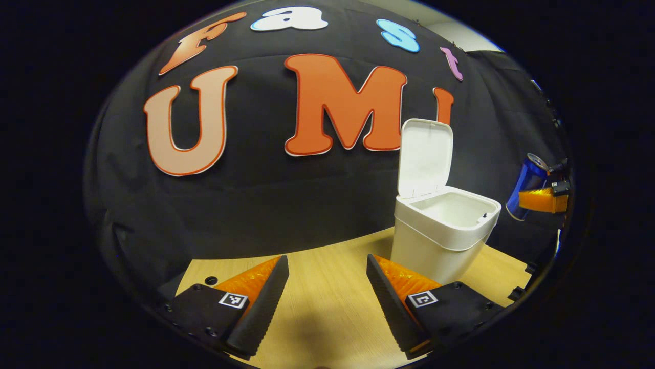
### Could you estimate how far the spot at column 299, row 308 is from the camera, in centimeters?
Roughly 30.2 cm

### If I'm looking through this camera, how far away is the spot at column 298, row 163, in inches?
Roughly 15.8 in

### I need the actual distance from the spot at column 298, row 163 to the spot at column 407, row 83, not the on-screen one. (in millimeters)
Roughly 450 mm

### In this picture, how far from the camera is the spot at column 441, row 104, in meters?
Roughly 0.440 m

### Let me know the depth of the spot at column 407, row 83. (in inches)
Roughly 14.8 in

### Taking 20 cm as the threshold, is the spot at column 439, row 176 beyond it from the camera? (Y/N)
Y

